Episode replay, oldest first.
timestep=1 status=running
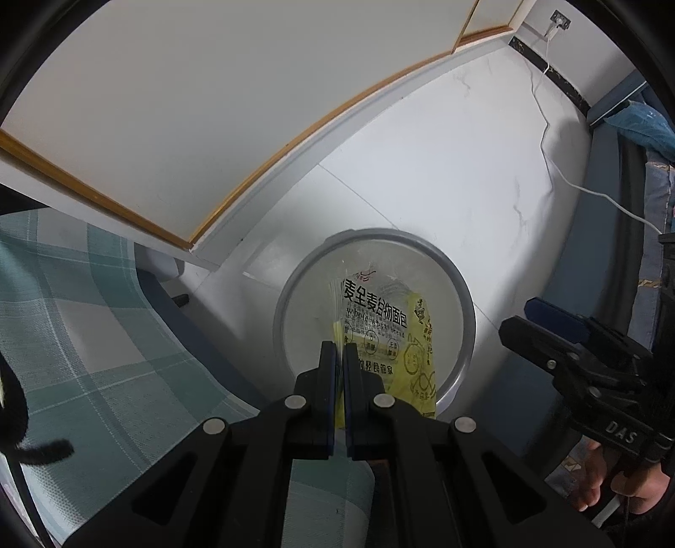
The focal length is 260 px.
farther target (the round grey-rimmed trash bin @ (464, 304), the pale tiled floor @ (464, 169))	the pale tiled floor
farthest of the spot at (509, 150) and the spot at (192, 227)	the spot at (509, 150)
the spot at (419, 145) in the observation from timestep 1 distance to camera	511 mm
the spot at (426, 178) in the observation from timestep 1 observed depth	503 mm
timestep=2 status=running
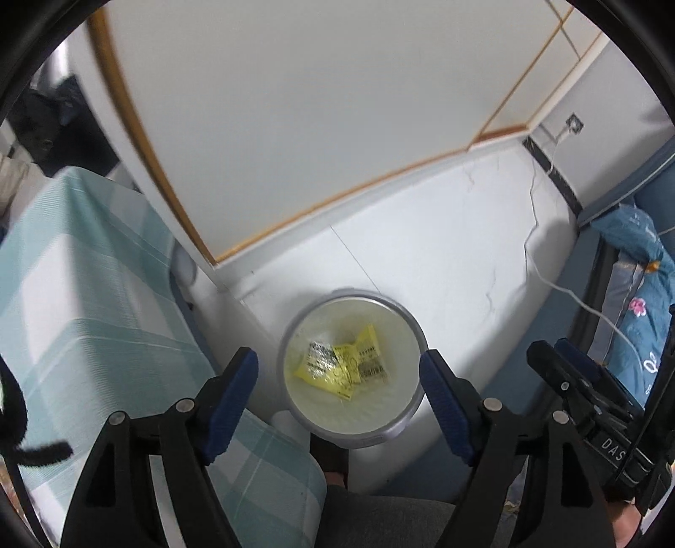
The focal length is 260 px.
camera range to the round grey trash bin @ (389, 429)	296 mm
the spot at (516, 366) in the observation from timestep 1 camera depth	412 mm
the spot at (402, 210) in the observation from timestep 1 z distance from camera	495 mm
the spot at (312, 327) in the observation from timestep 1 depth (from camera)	249 mm
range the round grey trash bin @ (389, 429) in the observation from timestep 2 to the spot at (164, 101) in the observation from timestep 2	423 mm
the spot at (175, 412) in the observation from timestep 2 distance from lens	65 mm
